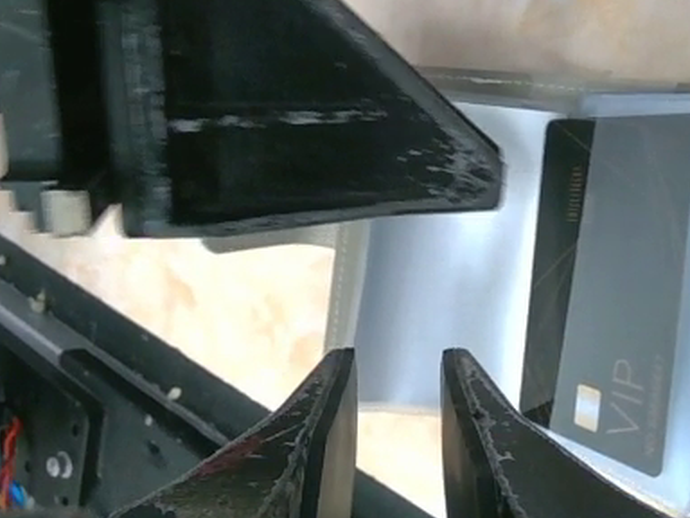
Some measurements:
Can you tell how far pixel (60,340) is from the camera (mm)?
434

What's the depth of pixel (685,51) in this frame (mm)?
195

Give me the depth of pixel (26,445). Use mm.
433

